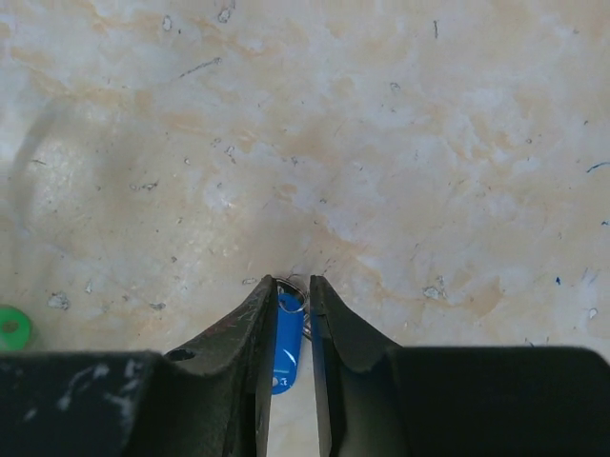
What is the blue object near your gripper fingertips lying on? The blue object is lying on a pale, tan-stained surface.
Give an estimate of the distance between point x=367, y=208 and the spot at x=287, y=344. roughly 7.1 centimeters
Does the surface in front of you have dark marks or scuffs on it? Yes, it has many dark marks and scuffs.
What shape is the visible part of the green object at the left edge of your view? rounded, like a disc
